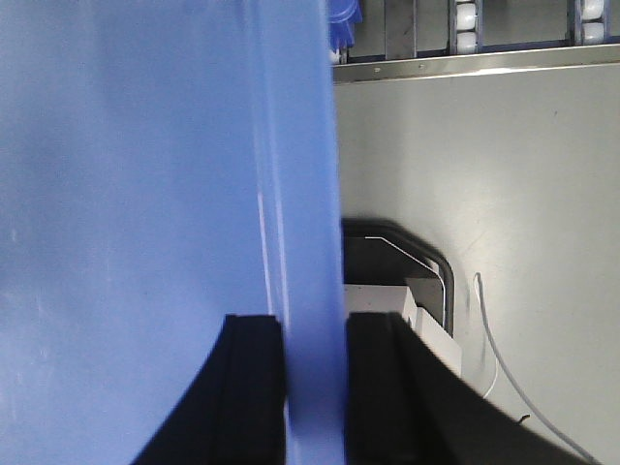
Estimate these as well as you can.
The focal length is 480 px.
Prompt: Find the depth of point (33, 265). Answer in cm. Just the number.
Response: 20.5

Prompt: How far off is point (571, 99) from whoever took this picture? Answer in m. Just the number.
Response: 0.977

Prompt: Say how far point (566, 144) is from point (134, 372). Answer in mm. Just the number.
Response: 1005

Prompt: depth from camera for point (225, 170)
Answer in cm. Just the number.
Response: 18.4

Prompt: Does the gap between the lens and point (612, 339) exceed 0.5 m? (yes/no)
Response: Yes.

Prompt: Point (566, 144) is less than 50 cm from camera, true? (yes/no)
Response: No.

